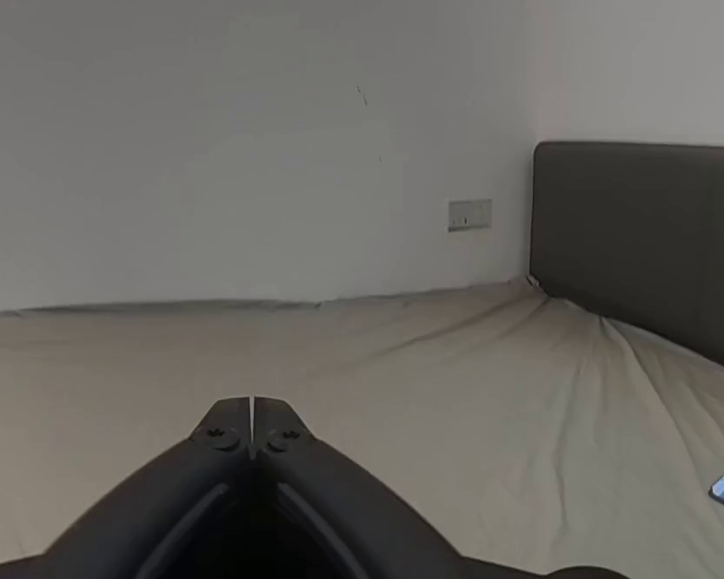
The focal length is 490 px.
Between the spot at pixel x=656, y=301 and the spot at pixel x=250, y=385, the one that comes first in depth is the spot at pixel x=250, y=385.
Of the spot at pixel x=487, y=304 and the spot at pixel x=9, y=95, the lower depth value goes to the spot at pixel x=9, y=95.
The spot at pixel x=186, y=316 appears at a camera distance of 1.38 m.
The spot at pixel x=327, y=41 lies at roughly 1.35 m from the camera.
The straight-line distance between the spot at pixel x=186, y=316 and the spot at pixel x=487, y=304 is 0.91 m.
